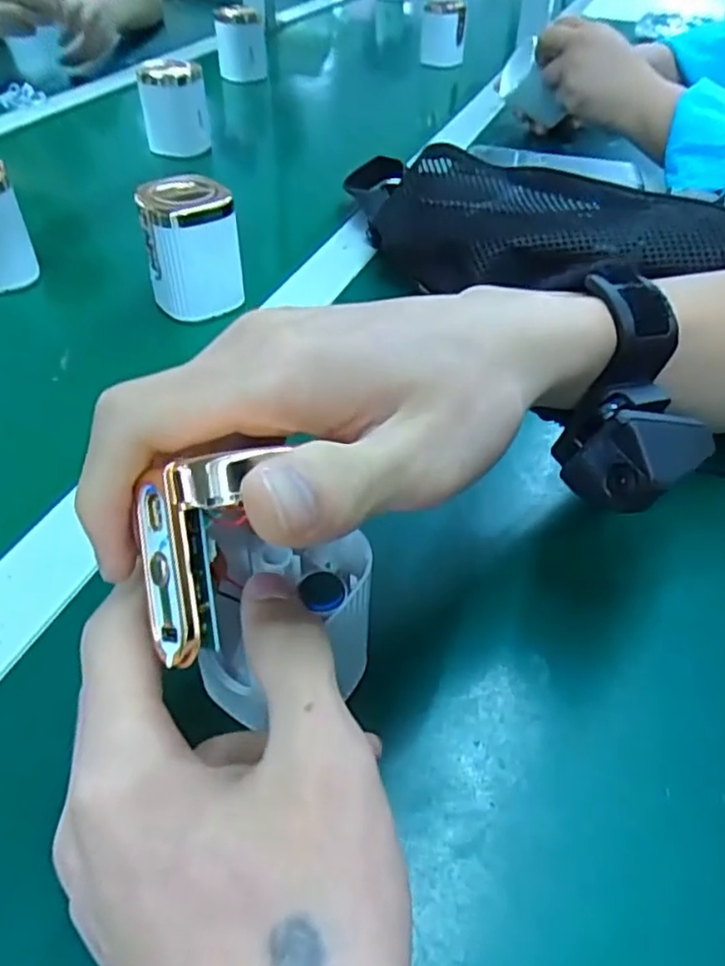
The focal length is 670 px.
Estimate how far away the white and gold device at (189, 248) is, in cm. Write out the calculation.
Opposite edges: (178, 175), (207, 320)
Physical size ≈ 9.6 cm
Apparent size = √((207 - 178)² + (320 - 175)²) = 148 px
Depth = focal length × physical size / apparent size = 670 × 9.6 / 148 = 43.5 cm
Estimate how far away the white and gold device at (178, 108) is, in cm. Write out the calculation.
Opposite edges: (166, 57), (182, 158)
Physical size ≈ 10.0 cm
Apparent size = √((182 - 166)² + (158 - 57)²) = 102 px
Depth = focal length × physical size / apparent size = 670 × 10.0 / 102 = 65.7 cm
